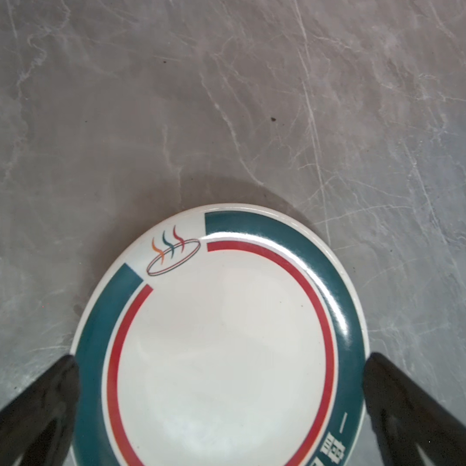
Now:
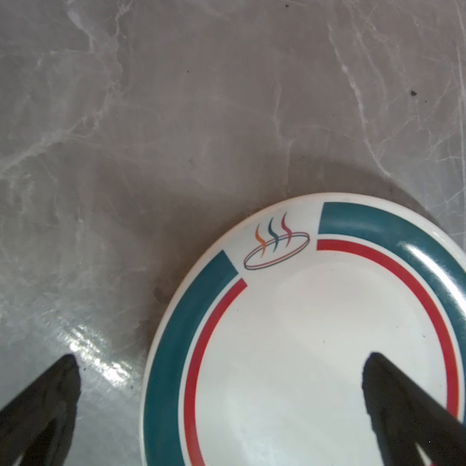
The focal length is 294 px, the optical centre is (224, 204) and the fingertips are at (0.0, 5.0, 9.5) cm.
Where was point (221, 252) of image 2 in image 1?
[124, 265]
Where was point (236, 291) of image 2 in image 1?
[143, 296]
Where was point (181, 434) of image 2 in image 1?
[107, 427]
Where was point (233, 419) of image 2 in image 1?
[153, 403]
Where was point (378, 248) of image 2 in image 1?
[257, 242]
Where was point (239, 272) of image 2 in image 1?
[144, 279]
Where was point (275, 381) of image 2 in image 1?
[187, 364]
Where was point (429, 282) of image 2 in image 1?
[300, 264]
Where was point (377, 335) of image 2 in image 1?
[266, 311]
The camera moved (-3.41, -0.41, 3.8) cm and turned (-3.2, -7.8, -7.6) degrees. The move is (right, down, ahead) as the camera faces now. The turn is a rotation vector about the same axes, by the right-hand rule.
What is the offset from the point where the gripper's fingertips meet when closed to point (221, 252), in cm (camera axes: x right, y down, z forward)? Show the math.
Match in image 1: (124, 265)
Lens distortion: small
With the camera's turn undone = (124, 265) rotated by (3.2, 7.8, 7.6) degrees = (162, 236)
Shift in x = 162 - 221 = -59 px
Pixels from centre = 162 - 224 = -62 px
Depth = (focal length · move right - pixels from centre · move ahead) / shift = (294 · (-3.41) - (-62) · 3.8) / (-59) = (-1002.54 - (-235.6)) / (-59) = -766.94 / (-59) = 13.0 cm
Right of the camera = (x - centre x) · depth / focal length = (221 - 224) · 13.0 / 294 = -0.1 cm
Down from the camera = (y - centre y) · depth / focal length = (252 - 204) · 13.0 / 294 = 2.1 cm
From the fingertips = (right, down, depth) - fingertips = (-0.1, 2.1, 13.0) - (0.0, 5.0, 9.5) = (-0.1, -2.9, 3.5) cm
Would closing now pinch that exact spot? no
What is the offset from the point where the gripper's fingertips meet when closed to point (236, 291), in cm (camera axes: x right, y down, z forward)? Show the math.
Match in image 1: (143, 296)
Lens distortion: small
With the camera's turn undone = (143, 296) rotated by (3.2, 7.8, 7.6) degrees = (176, 268)
Shift in x = 176 - 236 = -60 px
Pixels from centre = 176 - 224 = -48 px
Depth = (focal length · move right - pixels from centre · move ahead) / shift = (294 · (-3.41) - (-48) · 3.8) / (-60) = (-1002.54 - (-182.4)) / (-60) = -820.14 / (-60) = 13.7 cm
Right of the camera ≈ 0.6 cm
Down from the camera ≈ 3.8 cm
From the fingertips = (right, down, depth) - fingertips = (0.6, 3.8, 13.7) - (0.0, 5.0, 9.5) = (0.6, -1.2, 4.2) cm
Would closing now pinch that exact spot? no
